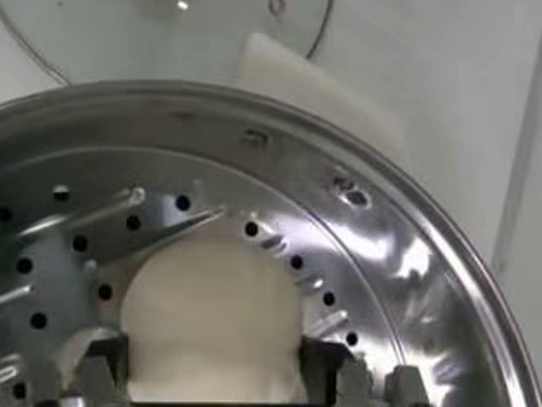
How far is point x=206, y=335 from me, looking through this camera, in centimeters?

approximately 23.1 centimeters

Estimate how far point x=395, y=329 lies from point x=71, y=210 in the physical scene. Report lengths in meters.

approximately 0.157 meters

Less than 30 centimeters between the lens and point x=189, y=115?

yes

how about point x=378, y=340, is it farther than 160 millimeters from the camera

yes

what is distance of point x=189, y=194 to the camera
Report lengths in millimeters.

approximately 253 millimeters

